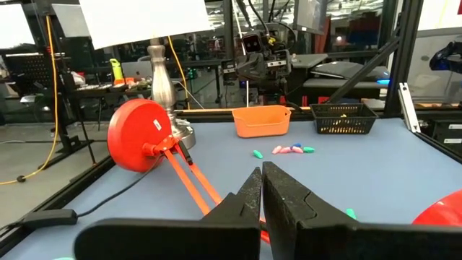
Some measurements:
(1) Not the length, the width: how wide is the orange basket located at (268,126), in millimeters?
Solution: 143 mm
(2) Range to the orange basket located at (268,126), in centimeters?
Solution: 61.7 cm
